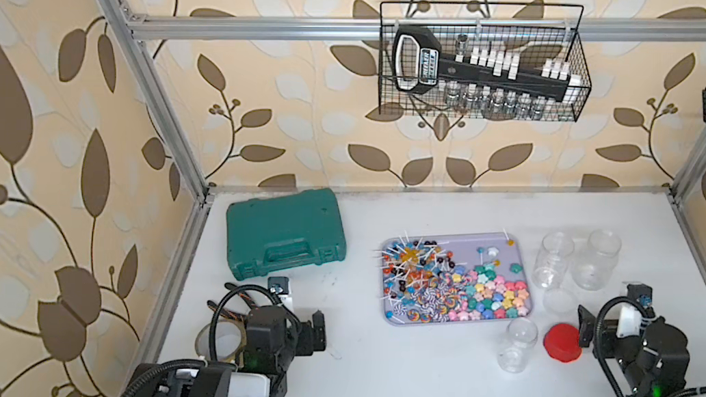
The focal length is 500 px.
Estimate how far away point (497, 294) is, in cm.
102.6
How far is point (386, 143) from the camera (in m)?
1.160
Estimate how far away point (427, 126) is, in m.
1.122
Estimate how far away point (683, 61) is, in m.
1.001
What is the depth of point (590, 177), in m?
1.231
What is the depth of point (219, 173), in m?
1.231
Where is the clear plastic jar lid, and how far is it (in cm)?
(557, 302), 104.0 cm
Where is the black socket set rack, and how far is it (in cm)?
(419, 63), 87.3 cm
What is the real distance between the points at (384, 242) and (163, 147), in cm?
53.8
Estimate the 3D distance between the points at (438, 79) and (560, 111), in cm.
22.6
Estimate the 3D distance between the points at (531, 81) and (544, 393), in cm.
56.2
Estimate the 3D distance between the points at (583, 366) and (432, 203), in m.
0.519
